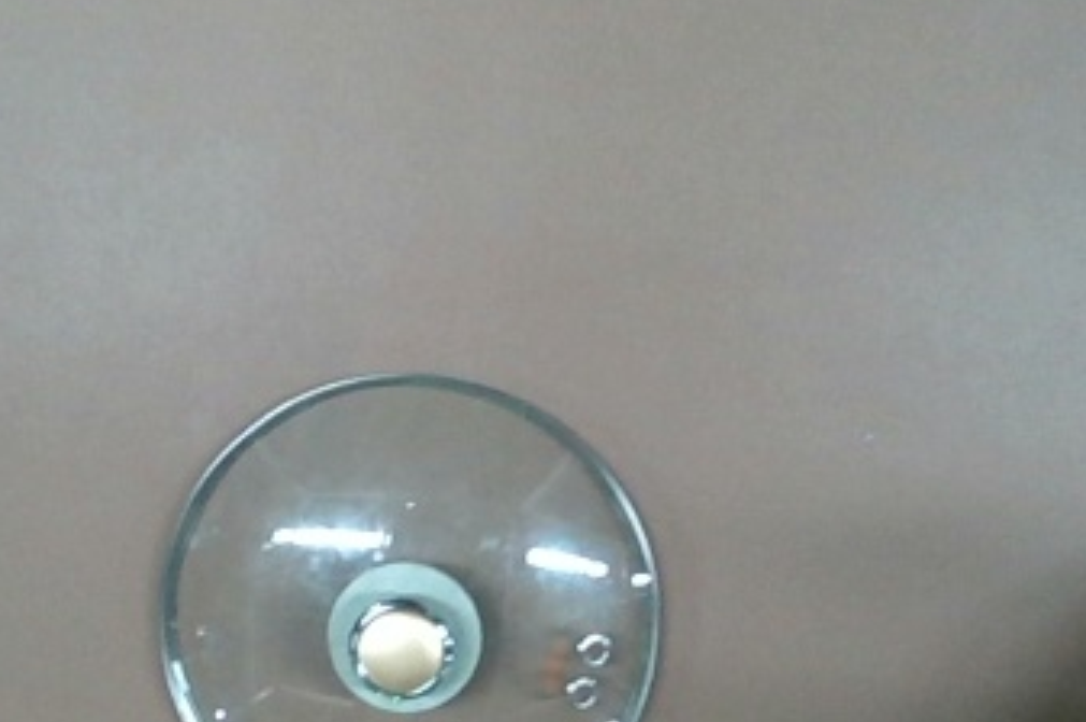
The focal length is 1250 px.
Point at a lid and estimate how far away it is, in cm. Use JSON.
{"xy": [407, 594], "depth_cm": 55.9}
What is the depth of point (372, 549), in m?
0.602
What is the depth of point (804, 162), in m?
0.564
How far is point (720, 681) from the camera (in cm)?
60.1
